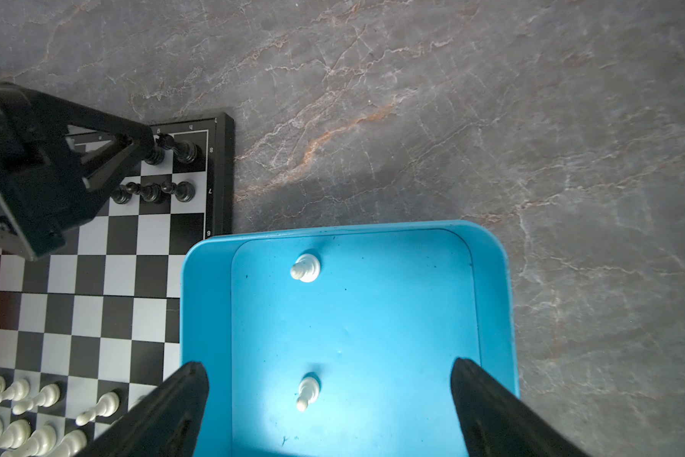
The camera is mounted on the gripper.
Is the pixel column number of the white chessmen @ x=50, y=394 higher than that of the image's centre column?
no
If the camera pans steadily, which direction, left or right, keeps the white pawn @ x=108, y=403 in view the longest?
left
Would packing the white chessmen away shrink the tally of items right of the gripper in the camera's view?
no
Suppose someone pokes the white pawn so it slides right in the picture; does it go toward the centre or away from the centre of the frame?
toward the centre
